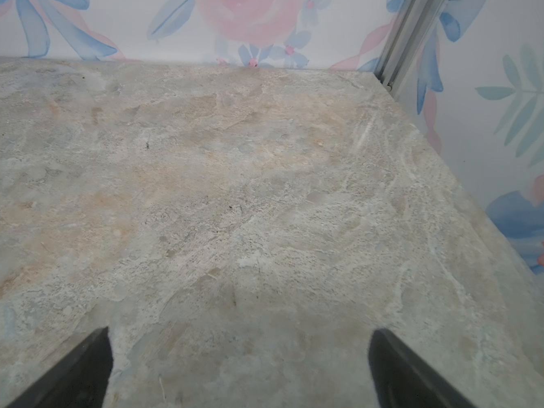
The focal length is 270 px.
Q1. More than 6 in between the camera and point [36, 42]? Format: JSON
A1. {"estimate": true}

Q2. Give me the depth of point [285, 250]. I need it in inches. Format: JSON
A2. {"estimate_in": 8}

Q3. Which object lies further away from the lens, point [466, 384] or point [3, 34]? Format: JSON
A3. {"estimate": "point [3, 34]"}

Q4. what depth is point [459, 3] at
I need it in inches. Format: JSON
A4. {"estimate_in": 14}

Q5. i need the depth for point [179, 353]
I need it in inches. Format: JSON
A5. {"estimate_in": 6}

